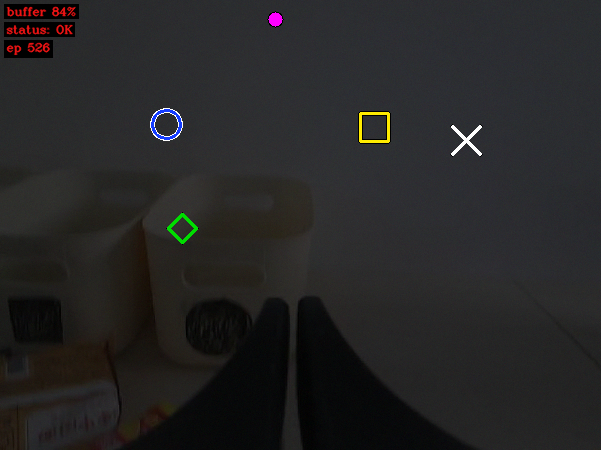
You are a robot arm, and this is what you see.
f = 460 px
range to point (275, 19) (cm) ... 59.3
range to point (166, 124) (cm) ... 64.2
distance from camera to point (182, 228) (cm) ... 62.6
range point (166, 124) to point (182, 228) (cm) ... 14.7
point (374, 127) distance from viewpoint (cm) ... 64.0
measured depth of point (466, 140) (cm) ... 64.4
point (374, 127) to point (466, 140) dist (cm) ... 12.9
